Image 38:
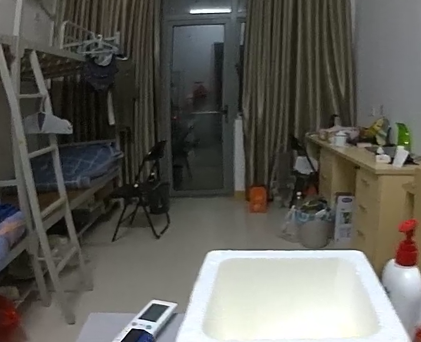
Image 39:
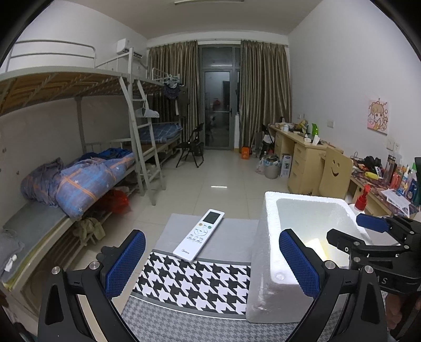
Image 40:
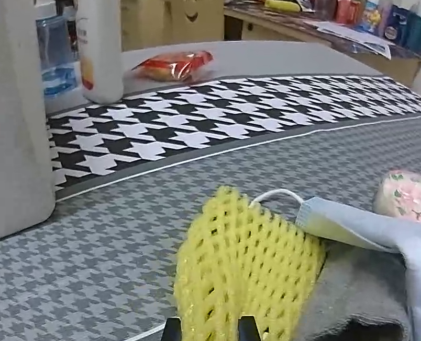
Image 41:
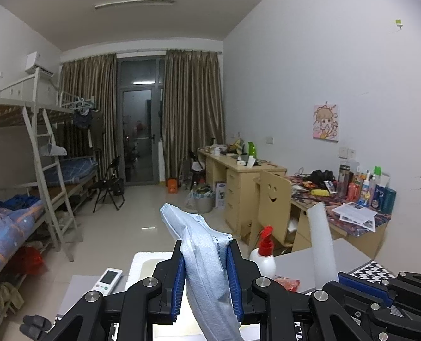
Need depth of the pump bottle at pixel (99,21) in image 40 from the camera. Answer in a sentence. The range from the camera to the pump bottle at pixel (99,21) in image 40 is 0.24 m.
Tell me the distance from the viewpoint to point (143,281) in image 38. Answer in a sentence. Looking through the camera, point (143,281) in image 38 is about 2.23 m away.
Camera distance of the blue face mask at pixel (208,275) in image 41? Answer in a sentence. The depth of the blue face mask at pixel (208,275) in image 41 is 0.09 m.
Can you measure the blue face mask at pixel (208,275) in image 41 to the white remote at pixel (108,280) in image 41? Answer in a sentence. The distance from the blue face mask at pixel (208,275) in image 41 to the white remote at pixel (108,280) in image 41 is 0.43 m.
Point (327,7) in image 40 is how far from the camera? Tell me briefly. Point (327,7) in image 40 is at a depth of 1.07 m.
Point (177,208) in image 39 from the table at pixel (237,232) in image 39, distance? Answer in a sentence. The actual distance between point (177,208) in image 39 and the table at pixel (237,232) in image 39 is close to 1.43 m.
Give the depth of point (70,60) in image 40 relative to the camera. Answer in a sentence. The distance from the camera to point (70,60) in image 40 is 0.32 m.
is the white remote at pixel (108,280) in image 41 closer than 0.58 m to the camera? yes
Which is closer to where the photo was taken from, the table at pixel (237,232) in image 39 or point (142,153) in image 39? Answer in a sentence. In the comparison between the table at pixel (237,232) in image 39 and point (142,153) in image 39, the closer to the camera is the table at pixel (237,232) in image 39.
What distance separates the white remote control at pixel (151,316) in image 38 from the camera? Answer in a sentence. The camera sees the white remote control at pixel (151,316) in image 38 at a depth of 0.52 m.
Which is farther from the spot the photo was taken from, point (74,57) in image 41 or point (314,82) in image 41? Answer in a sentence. Ranking point (74,57) in image 41 and point (314,82) in image 41 by depth, the farther comes out as point (74,57) in image 41.
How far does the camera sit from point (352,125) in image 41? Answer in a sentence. The estimated depth of point (352,125) in image 41 from the camera is 1.13 m.
